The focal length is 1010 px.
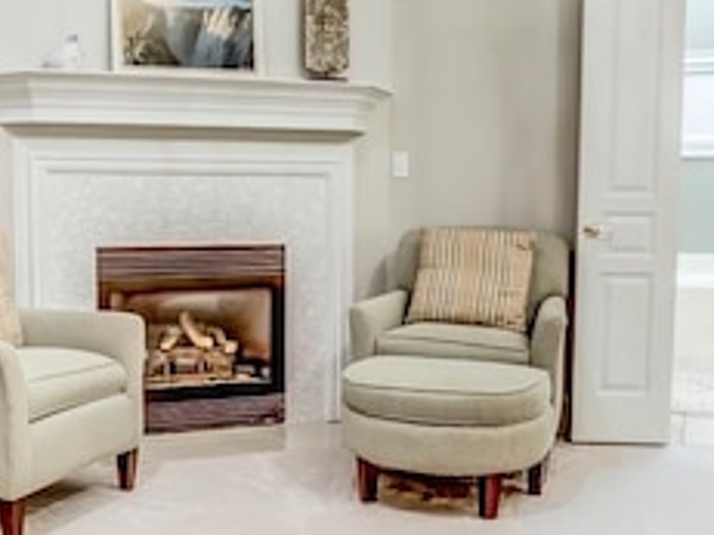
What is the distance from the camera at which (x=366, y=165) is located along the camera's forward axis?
4894mm

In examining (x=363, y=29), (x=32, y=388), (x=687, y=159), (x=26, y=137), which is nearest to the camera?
(x=32, y=388)

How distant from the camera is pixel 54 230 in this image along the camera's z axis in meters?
4.16

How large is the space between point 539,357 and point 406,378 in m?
0.61

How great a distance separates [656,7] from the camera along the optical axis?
4417 millimetres

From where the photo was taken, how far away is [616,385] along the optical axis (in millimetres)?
4533

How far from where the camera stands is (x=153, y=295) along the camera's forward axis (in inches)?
176

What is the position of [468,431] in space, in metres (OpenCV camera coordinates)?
(0.34, 0.52, 3.31)

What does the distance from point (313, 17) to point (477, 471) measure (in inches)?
90.6

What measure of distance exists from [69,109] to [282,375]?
1558mm

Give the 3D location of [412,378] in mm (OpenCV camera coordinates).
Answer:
(170, 370, 3408)

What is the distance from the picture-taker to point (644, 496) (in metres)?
3.74

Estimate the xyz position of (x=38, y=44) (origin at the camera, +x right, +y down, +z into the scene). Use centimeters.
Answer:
(-135, -94, 414)

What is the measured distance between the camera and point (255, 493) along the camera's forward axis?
3.56 meters

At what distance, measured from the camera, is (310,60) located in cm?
465

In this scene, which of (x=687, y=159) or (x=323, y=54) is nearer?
(x=323, y=54)

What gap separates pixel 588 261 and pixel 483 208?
564 mm

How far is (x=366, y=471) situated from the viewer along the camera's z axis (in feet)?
11.5

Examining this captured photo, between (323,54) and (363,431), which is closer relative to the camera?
(363,431)

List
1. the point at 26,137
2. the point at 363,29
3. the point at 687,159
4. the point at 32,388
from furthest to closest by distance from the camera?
the point at 687,159
the point at 363,29
the point at 26,137
the point at 32,388

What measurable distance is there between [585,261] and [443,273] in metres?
0.60

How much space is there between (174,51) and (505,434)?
7.26ft

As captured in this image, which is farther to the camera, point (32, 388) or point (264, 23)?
point (264, 23)
